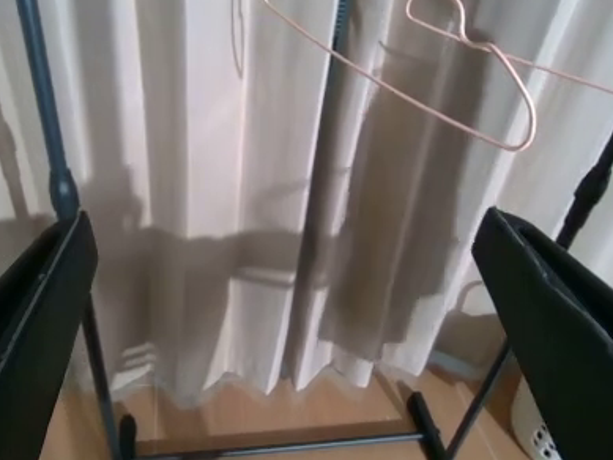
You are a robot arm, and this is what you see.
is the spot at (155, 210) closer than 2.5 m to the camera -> yes
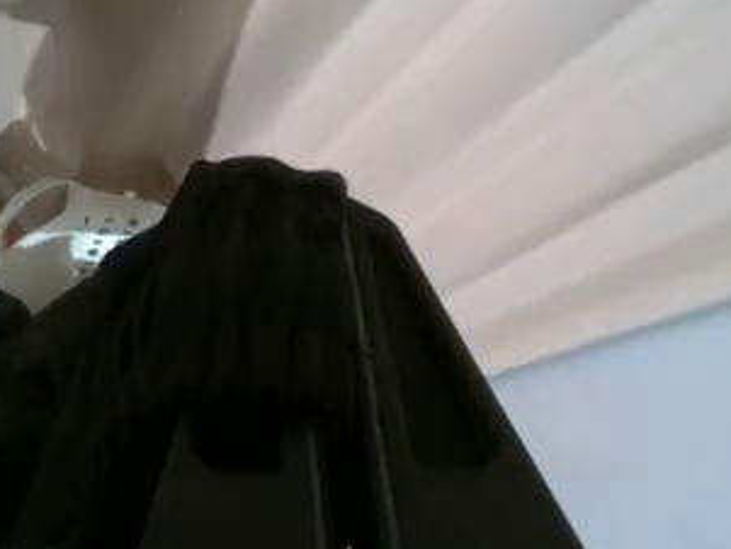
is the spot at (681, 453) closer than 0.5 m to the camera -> no
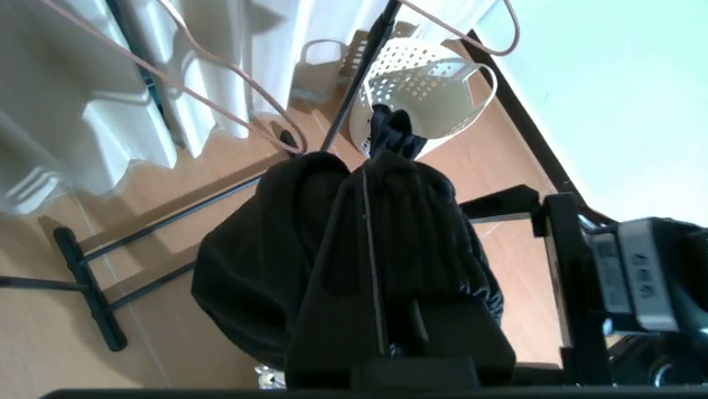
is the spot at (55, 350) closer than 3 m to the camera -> yes
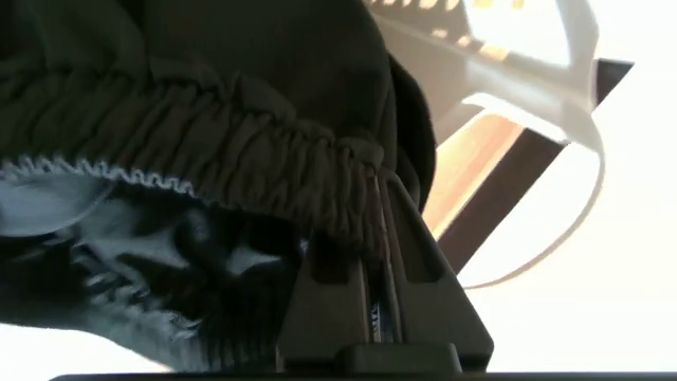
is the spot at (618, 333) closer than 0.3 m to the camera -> no
